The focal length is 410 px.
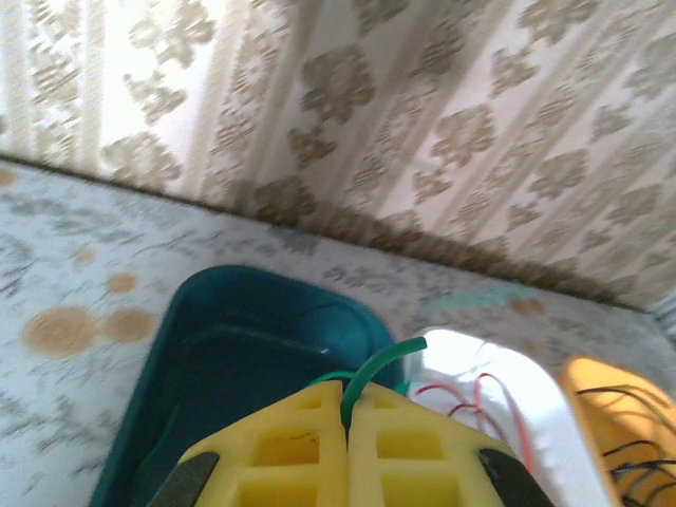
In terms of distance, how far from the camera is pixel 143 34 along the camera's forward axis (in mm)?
307

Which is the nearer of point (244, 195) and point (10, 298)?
point (10, 298)

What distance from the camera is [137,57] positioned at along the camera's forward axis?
31.7cm

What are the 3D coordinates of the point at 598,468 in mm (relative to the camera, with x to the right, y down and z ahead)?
(194, 162, 308)

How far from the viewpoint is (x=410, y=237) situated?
0.505 meters

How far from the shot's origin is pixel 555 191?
1.589 ft

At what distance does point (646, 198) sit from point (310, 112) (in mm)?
443

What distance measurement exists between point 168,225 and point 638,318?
2.395 ft

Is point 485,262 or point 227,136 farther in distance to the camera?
point 485,262

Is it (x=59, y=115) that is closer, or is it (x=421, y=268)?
(x=59, y=115)

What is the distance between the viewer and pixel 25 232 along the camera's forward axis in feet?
1.018

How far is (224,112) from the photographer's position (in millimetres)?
359

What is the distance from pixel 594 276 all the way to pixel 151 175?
0.627 m

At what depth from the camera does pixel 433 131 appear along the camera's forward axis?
403 millimetres

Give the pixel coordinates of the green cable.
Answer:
(382, 357)

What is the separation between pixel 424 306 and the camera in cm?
45.6

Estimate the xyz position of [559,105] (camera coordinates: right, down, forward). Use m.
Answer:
(0.214, -0.146, 0.400)

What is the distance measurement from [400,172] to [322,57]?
145mm
